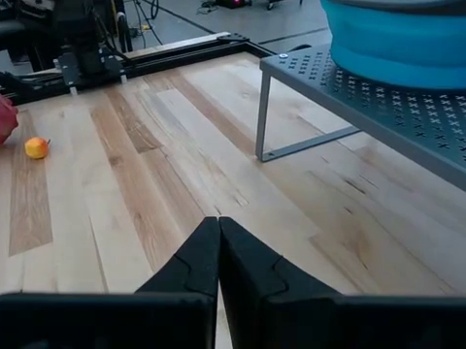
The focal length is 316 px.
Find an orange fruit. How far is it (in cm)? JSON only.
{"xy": [36, 147], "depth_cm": 46.4}
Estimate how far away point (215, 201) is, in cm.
37.4
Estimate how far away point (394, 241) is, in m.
0.31
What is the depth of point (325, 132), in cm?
47.2
